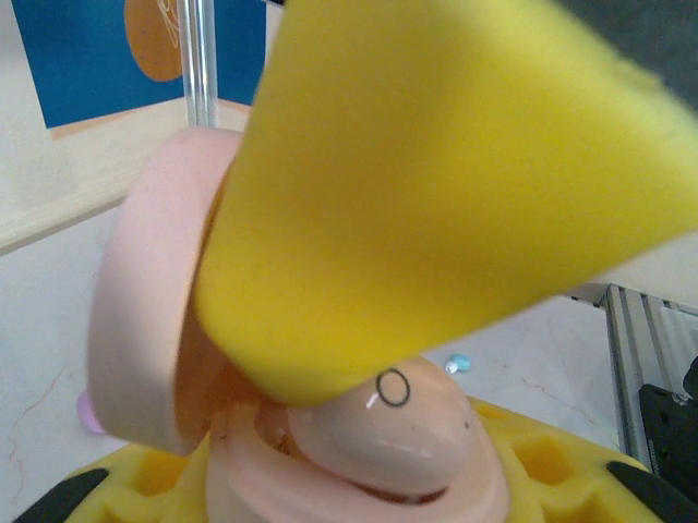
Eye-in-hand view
Find the real distance, not the image one, between the spot at 584,382 and the pink charging case at 327,497.
About 491 millimeters
More than 90 millimeters between the camera and the pink charging case at 327,497?
No
Hey, which is nearer the camera, the spot at 27,140 or the spot at 589,435?
The spot at 589,435
how far away is the spot at 584,382 from the camera in this shot
About 456 millimeters
